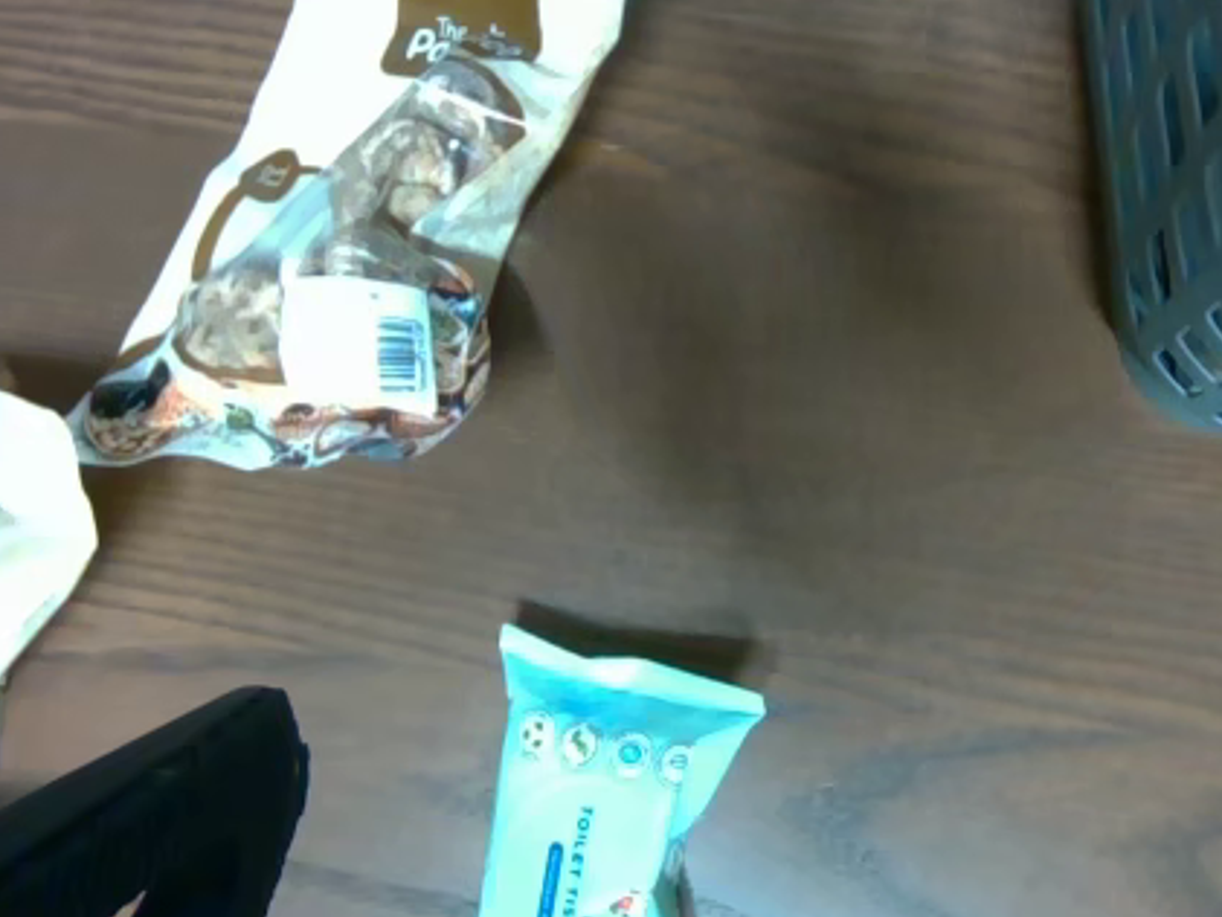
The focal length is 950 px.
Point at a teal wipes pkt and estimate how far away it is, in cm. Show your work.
Position in the image: (611, 802)
Endpoints: (500, 779), (712, 796)
Size in pixels = √((712 − 500)² + (796 − 779)²) = 213 px
Real size ≈ 6.2 cm
Depth = focal length × real size ÷ size in pixels = 950 × 6.2 ÷ 213 = 27.7 cm
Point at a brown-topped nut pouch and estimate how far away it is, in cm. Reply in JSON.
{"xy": [378, 207], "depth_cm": 30.4}
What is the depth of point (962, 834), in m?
0.30
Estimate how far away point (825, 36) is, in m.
0.36
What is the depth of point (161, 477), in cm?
32.2
